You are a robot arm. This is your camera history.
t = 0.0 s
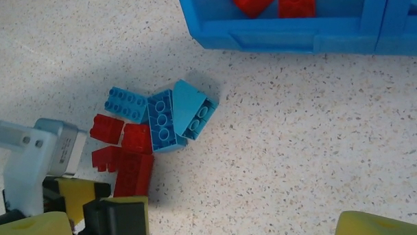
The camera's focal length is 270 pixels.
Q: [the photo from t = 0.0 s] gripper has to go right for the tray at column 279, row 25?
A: yes
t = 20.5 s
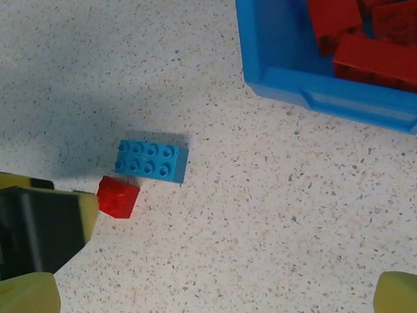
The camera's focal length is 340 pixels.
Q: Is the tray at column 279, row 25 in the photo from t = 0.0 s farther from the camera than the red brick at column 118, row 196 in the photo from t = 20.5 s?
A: no
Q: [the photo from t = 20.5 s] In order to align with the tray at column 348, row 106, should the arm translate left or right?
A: right
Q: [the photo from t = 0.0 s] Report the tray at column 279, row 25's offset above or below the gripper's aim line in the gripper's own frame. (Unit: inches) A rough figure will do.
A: 2 inches up
